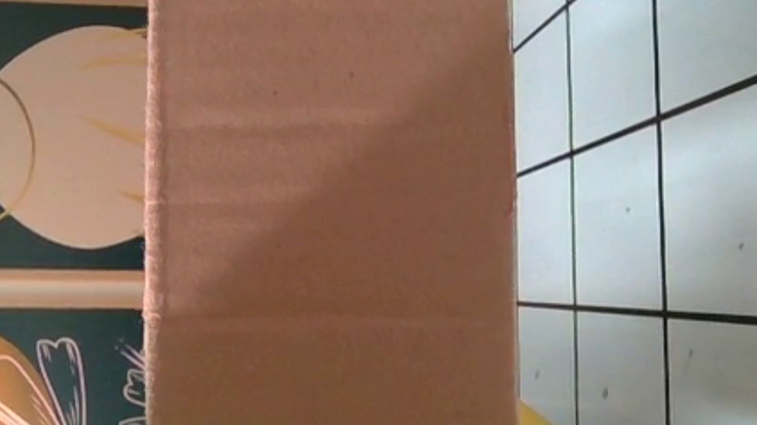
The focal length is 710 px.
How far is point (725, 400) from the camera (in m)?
0.31
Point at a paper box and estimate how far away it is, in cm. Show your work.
Location: (330, 343)
Opposite edges: (147, 272), (511, 266)
Size in pixels = sqrt((511 - 147)^2 + (272 - 266)^2) = 364 px
Physical size ≈ 4.1 cm
Distance = focal length * physical size / size in pixels = 710 * 4.1 / 364 = 8.0 cm
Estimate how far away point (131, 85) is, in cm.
82.1
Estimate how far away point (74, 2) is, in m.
0.82
